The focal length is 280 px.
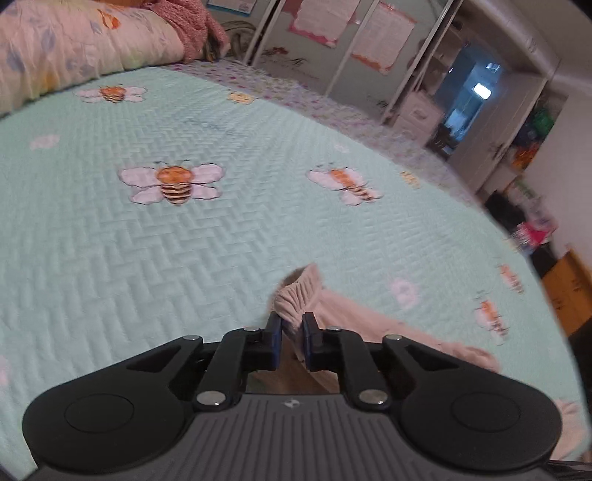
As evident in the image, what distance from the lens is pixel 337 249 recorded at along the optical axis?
35.9 cm

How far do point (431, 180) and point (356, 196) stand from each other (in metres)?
0.607

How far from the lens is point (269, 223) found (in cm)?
34.1

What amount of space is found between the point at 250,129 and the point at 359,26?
2.027m

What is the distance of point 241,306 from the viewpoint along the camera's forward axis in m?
0.236

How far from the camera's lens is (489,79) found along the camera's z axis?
88.38 inches

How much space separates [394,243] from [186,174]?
340mm

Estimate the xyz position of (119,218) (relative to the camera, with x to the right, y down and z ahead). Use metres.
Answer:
(-0.185, -0.025, 0.246)

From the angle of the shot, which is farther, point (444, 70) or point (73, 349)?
point (444, 70)

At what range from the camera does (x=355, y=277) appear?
33.2 centimetres

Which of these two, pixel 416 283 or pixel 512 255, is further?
pixel 512 255

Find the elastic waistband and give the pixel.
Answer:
(296, 296)

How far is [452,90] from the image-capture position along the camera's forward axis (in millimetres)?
2458

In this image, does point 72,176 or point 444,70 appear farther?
point 444,70

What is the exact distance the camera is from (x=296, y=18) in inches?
68.13

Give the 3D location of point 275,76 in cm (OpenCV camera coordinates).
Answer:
(-10.5, -87.8, 129.2)

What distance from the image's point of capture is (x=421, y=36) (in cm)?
170.1

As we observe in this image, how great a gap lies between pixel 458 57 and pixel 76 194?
3.467 meters
